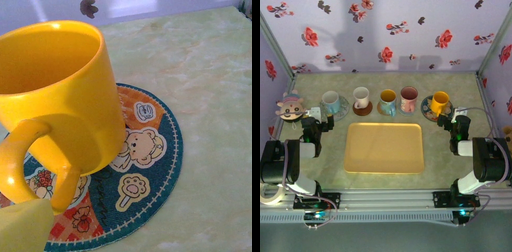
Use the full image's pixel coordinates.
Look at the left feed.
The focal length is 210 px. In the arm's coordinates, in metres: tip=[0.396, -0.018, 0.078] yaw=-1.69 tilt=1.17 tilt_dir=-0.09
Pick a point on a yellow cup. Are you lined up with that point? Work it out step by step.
Yellow cup: at (54, 100)
Spot straight below the gripper: (160, 241)
Gap right in the image ≈ -0.048 m
Gap up in the image ≈ 0.045 m
Image right, in the arm's axes = (cos(yaw), sin(yaw)) = (cos(-1.69), sin(-1.69)) = (-0.119, -0.993)
Image up, in the arm's axes = (-sin(yaw), cos(yaw)) = (0.993, -0.119)
Move = gap right × image right + gap up × image up = -0.048 × (-0.119, -0.993) + 0.045 × (0.993, -0.119) = (0.050, 0.042) m
New position = tip + move = (0.396, -0.018) + (0.050, 0.042) = (0.446, 0.024) m
Distance to move = √(0.050² + 0.042²) = 0.065 m
Lined up (within 0.02 m)? 0.065 ≥ 0.02, so no
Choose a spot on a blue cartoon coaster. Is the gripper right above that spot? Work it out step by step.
Blue cartoon coaster: at (149, 173)
Spot straight below the gripper: (160, 241)
Gap right in the image ≈ -0.008 m
Gap up in the image ≈ 0.051 m
Image right, in the arm's axes = (cos(yaw), sin(yaw)) = (cos(-1.69), sin(-1.69)) = (-0.119, -0.993)
Image up, in the arm's axes = (-sin(yaw), cos(yaw)) = (0.993, -0.119)
Move = gap right × image right + gap up × image up = -0.008 × (-0.119, -0.993) + 0.051 × (0.993, -0.119) = (0.052, 0.002) m
New position = tip + move = (0.396, -0.018) + (0.052, 0.002) = (0.448, -0.016) m
Distance to move = √(0.052² + 0.002²) = 0.052 m
Lined up (within 0.02 m)? 0.052 ≥ 0.02, so no
